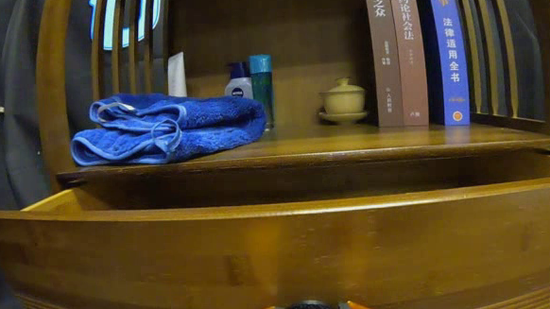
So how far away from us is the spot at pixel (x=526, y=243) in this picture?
Depth: 12 centimetres.
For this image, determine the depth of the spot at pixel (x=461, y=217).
Its depth is about 12 centimetres.
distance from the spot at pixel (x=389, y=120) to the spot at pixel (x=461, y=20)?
roughly 24 centimetres
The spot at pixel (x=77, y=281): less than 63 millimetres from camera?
Nope
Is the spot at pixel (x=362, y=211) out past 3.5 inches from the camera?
Yep
